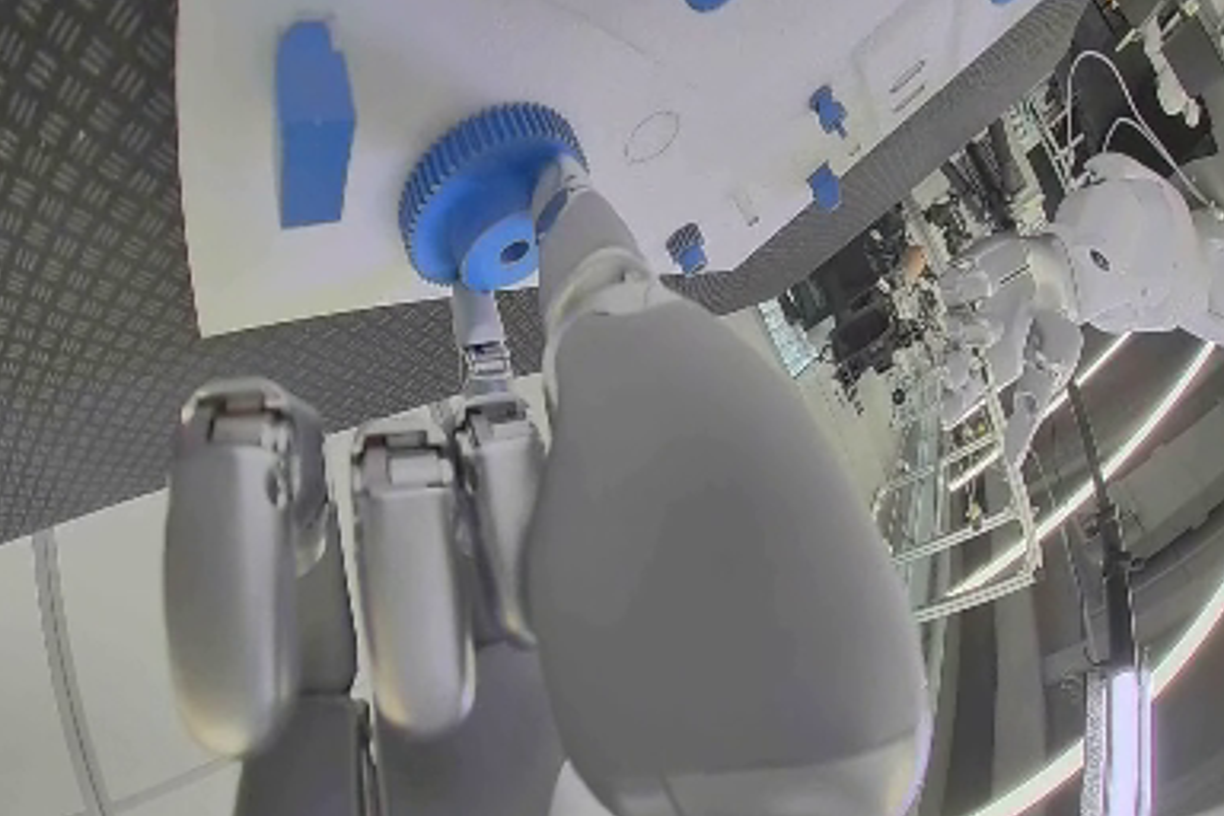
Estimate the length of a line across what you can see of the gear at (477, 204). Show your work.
Real span ≈ 5.2 cm
Edge pixels: (442, 284), (522, 104)
Span in the image = sqrt((522 - 442)^2 + (284 - 104)^2) = 197 px
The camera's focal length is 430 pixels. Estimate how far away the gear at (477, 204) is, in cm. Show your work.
Depth = focal length * real span / span in the image = 430 * 5.2 / 197 = 11.4 cm
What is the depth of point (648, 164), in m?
0.17
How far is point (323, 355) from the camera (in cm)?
17.4
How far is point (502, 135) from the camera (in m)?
0.10
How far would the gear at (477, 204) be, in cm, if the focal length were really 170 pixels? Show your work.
Depth = focal length * real span / span in the image = 170 * 5.2 / 197 = 4.5 cm
